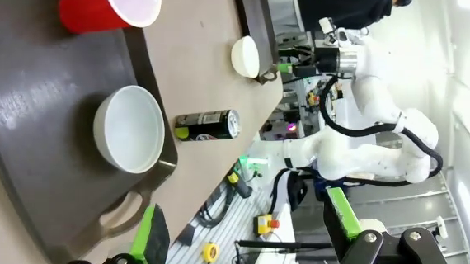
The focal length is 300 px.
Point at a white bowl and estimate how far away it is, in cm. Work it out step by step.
Position in the image: (129, 130)
Endpoints: (129, 86), (129, 172)
Size in the image = 172 - 86 = 86 px
Physical size ~ 11.4 cm
Distance from the camera = focal length * physical size / size in the image = 300 * 11.4 / 86 = 39.8 cm
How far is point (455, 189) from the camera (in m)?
2.811
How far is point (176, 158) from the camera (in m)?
0.482
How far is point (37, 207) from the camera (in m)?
0.286
